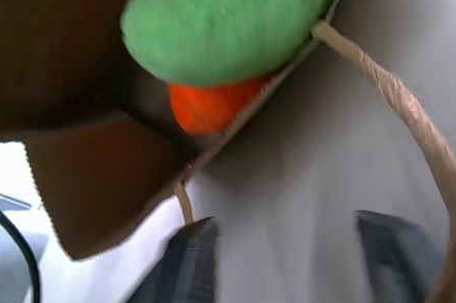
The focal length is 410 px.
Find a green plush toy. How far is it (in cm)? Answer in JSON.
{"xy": [230, 17], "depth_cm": 14.3}
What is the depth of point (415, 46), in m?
0.15
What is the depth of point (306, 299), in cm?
14.4
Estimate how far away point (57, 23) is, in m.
0.20
